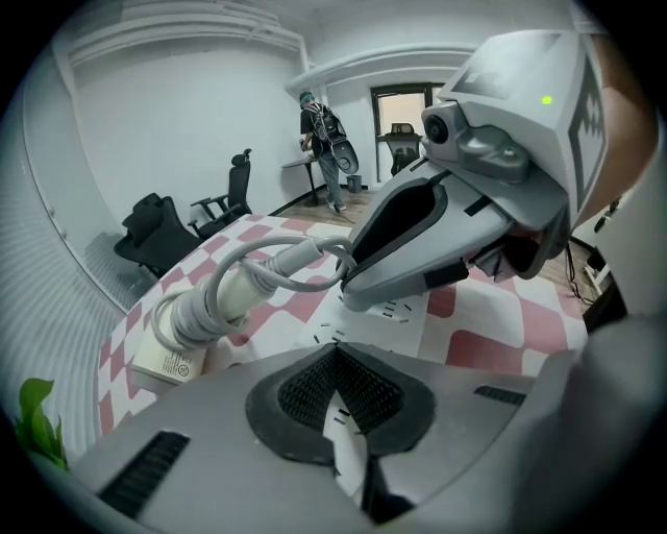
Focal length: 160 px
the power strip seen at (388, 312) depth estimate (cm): 13.4
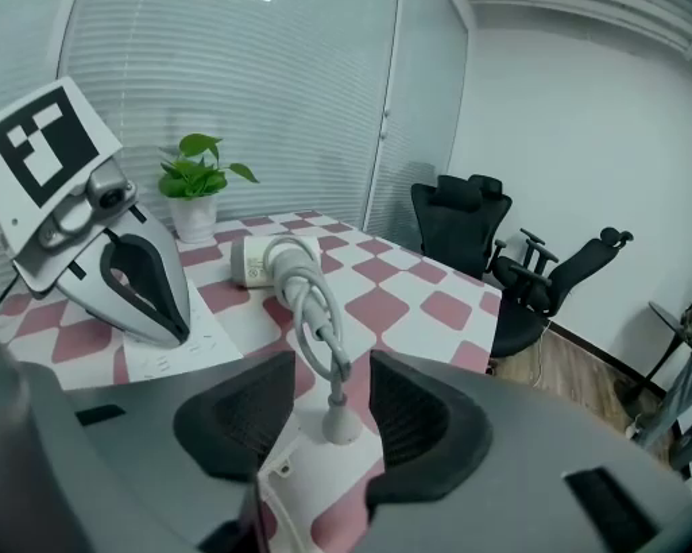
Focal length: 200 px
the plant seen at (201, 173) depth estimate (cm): 31.9
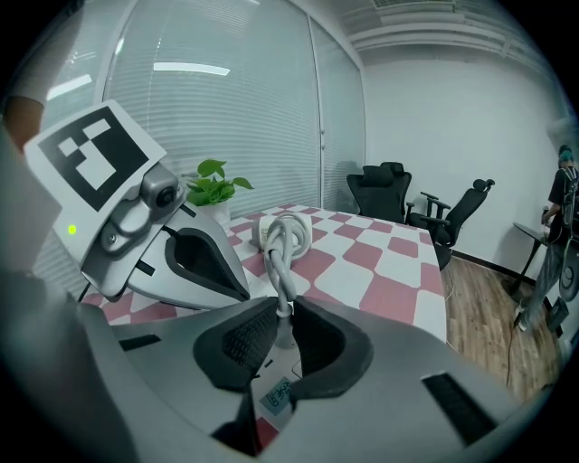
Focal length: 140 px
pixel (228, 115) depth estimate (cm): 43.4
